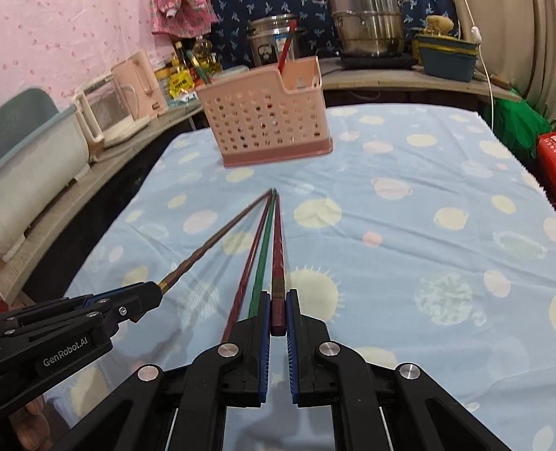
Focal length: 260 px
1. how far away is pixel x=435, y=70 from the camera in this shot
(1) 60 centimetres
(2) 86 centimetres
(1)
2. How far back from the lens is pixel x=366, y=403?
(1) 5 centimetres
(2) 9 centimetres
(1)
3. Pixel x=172, y=123: more than 100 centimetres from the lens or not?
(1) No
(2) Yes
(1)
4. Please determine whether pixel x=246, y=49 is closer to the camera than pixel x=261, y=439.
(1) No
(2) Yes
(1)
5. Can you tell how far pixel x=416, y=270 is from the camera?
(1) 9 centimetres
(2) 88 centimetres
(3) 20 centimetres
(4) 42 centimetres
(3)
6. Not the pixel distance, the real one: how far is pixel x=246, y=49 from pixel x=416, y=270?
(1) 139 centimetres
(2) 851 centimetres
(3) 465 centimetres
(4) 254 centimetres
(1)
7. Has pixel x=442, y=234 got more than 11 centimetres of space between it and the camera?
(1) Yes
(2) No
(1)
